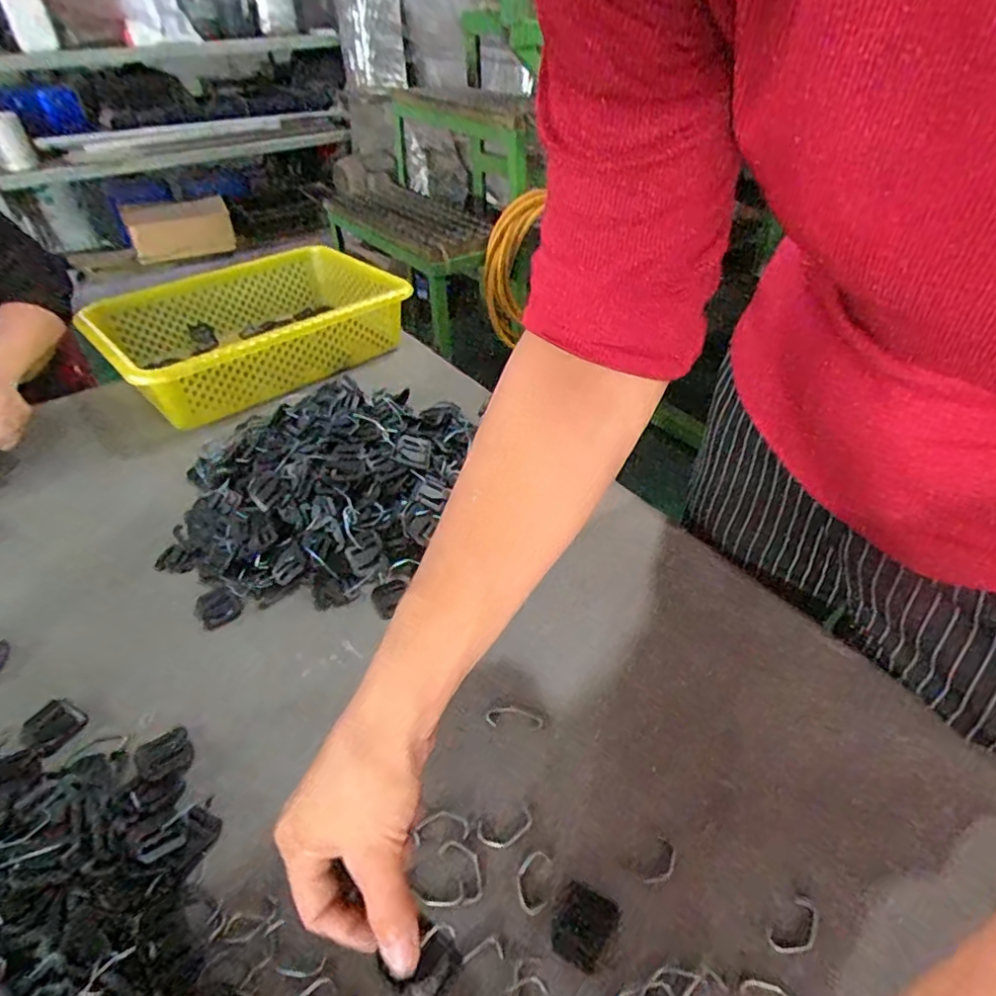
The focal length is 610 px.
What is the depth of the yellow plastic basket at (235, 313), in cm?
79.9
